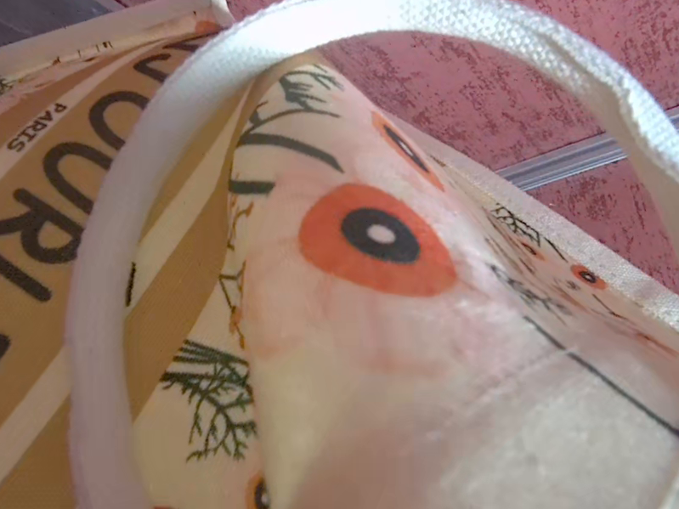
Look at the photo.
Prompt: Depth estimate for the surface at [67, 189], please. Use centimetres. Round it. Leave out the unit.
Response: 14

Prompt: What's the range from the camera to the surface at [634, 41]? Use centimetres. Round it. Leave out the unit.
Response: 65

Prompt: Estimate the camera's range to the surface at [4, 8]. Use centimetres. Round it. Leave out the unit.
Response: 39

